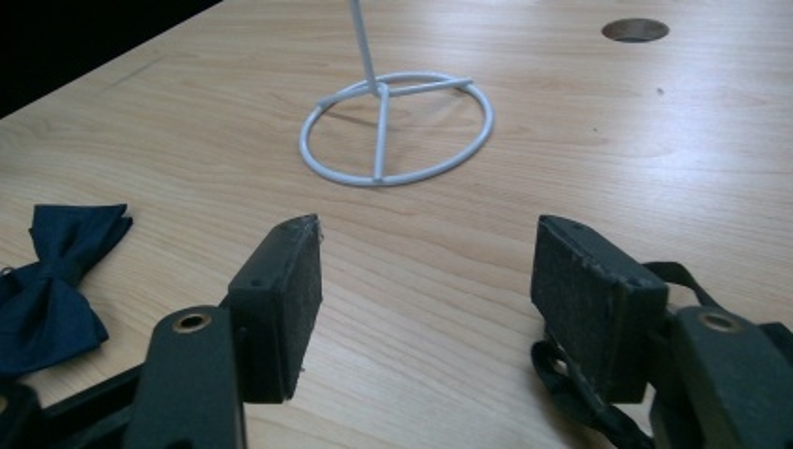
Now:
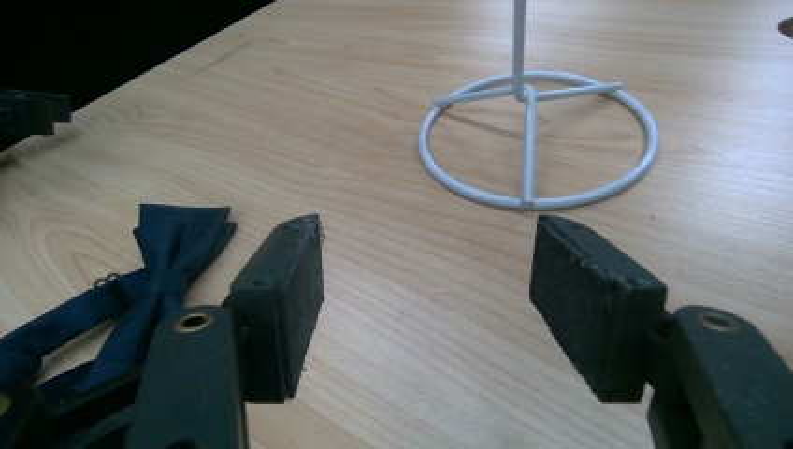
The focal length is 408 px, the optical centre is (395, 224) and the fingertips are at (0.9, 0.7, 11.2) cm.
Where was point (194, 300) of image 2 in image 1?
[88, 285]
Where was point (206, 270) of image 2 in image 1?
[102, 259]
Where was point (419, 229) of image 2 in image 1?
[291, 209]
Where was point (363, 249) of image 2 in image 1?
[242, 230]
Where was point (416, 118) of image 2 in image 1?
[302, 118]
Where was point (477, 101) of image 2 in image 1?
[352, 100]
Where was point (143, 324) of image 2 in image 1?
[29, 305]
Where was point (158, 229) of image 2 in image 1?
[51, 226]
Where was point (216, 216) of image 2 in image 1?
[111, 212]
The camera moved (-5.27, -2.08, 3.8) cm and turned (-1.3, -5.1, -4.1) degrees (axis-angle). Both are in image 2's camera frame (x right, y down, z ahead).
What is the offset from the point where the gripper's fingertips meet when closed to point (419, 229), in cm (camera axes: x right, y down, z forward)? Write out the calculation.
In image 1: (291, 209)
Lens distortion: small
Without the rotation = (291, 209) rotated by (1.3, 5.1, 4.1) degrees = (330, 194)
Shift in x = 330 − 419 = -89 px
Pixels from centre = 330 − 395 = -65 px
Depth = (focal length × move right − pixels from centre × move ahead) / shift = (408 × (-5.27) − (-65) × 3.8) / (-89) = (-2150.16 − (-247)) / (-89) = -1903.16 / (-89) = 21.4 cm
Right of the camera = (x − centre x) × depth / focal length = (419 − 395) × 21.4 / 408 = 1.3 cm
Down from the camera = (y − centre y) × depth / focal length = (229 − 224) × 21.4 / 408 = 0.3 cm
Offset = (right, down, depth) − fingertips = (1.3, 0.3, 21.4) − (0.9, 0.7, 11.2) = (0.4, -0.4, 10.2) cm
Would closing now pinch that exact spot? no
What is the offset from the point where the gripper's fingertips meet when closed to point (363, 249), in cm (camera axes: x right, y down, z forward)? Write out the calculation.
In image 1: (242, 230)
Lens distortion: small
Without the rotation = (242, 230) rotated by (1.3, 5.1, 4.1) degrees = (282, 211)
Shift in x = 282 − 363 = -81 px
Pixels from centre = 282 − 395 = -113 px
Depth = (focal length × move right − pixels from centre × move ahead) / shift = (408 × (-5.27) − (-113) × 3.8) / (-81) = (-2150.16 − (-429.4)) / (-81) = -1720.76 / (-81) = 21.2 cm
Right of the camera = (x − centre x) × depth / focal length = (363 − 395) × 21.2 / 408 = -1.7 cm
Down from the camera = (y − centre y) × depth / focal length = (249 − 224) × 21.2 / 408 = 1.3 cm
Offset = (right, down, depth) − fingertips = (-1.7, 1.3, 21.2) − (0.9, 0.7, 11.2) = (-2.6, 0.6, 10.0) cm
Would closing now pinch that exact spot? no
